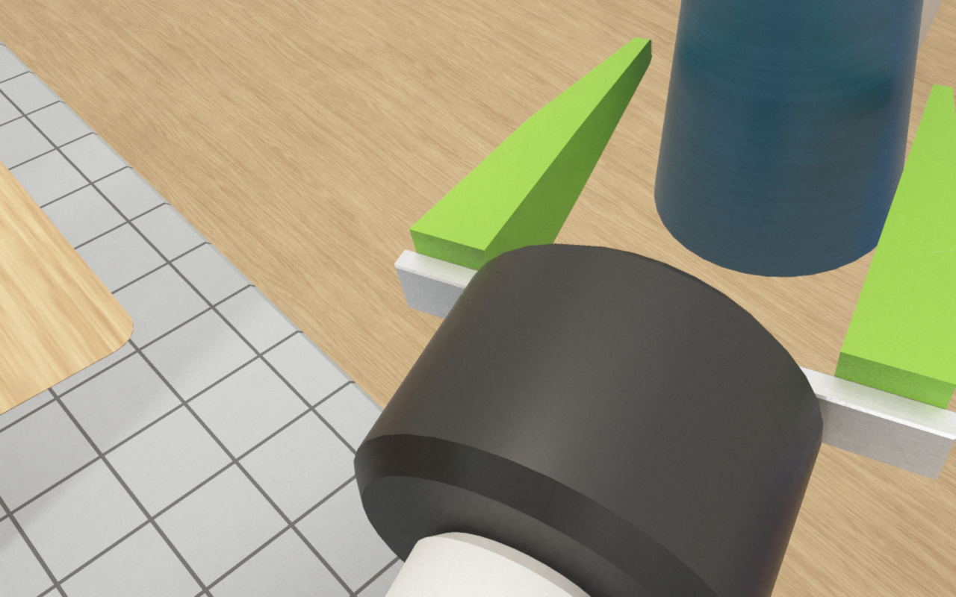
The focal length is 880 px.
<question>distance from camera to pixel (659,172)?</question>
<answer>approx. 283 mm</answer>
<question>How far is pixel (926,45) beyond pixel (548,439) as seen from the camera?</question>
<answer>approx. 1530 mm</answer>
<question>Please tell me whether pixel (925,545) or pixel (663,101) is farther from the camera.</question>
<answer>pixel (663,101)</answer>
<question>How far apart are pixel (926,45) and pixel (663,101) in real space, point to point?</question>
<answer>approx. 567 mm</answer>
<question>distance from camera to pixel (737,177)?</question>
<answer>approx. 247 mm</answer>
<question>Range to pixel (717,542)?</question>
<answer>approx. 135 mm</answer>
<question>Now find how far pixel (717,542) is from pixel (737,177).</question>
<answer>approx. 138 mm</answer>
